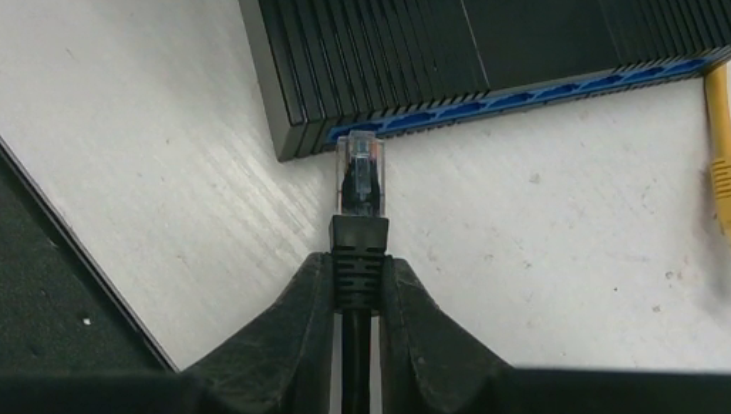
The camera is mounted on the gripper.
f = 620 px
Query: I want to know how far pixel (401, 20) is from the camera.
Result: Depth: 0.149 metres.
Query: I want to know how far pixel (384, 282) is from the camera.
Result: Depth: 0.132 metres.
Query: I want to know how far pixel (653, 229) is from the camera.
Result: Depth: 0.182 metres.
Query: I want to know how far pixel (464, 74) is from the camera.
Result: Depth: 0.150 metres.
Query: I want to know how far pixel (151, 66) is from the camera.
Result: Depth: 0.161 metres.
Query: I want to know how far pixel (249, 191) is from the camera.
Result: Depth: 0.160 metres.
